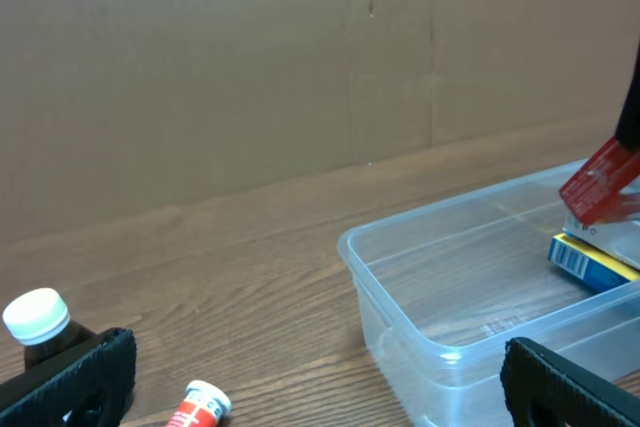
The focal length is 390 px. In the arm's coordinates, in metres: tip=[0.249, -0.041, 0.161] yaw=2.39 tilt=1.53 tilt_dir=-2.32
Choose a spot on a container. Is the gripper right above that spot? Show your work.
Container: pixel (462, 288)
Going straight down, the gripper lands: below the image
Gap right in the image ≈ 0.115 m
Gap up in the image ≈ 0.212 m
Image right, in the arm's axes = (cos(yaw), sin(yaw)) = (cos(2.39), sin(2.39)) = (-0.731, 0.683)
Image up, in the arm's axes = (-sin(yaw), cos(yaw)) = (-0.683, -0.731)
Move = gap right × image right + gap up × image up = 0.115 × (-0.731, 0.683) + 0.212 × (-0.683, -0.731) = (-0.229, -0.076) m
Target = tip + move = (0.249, -0.041) + (-0.229, -0.076) = (0.020, -0.117) m
Length of the move = √((-0.229)² + (-0.076)²) = 0.241 m
Lined up (within 0.02 m)? 0.241 ≥ 0.02, so no
